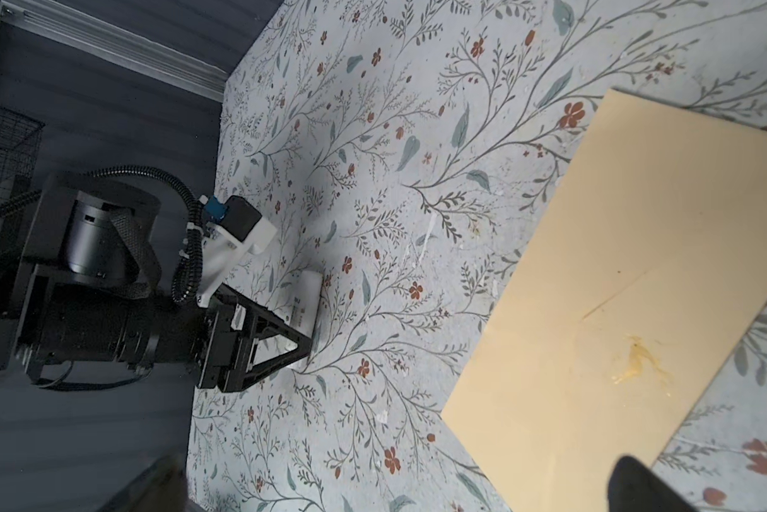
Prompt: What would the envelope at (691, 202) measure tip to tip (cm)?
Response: about 21.9 cm

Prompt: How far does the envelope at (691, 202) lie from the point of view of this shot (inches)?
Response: about 7.8 in

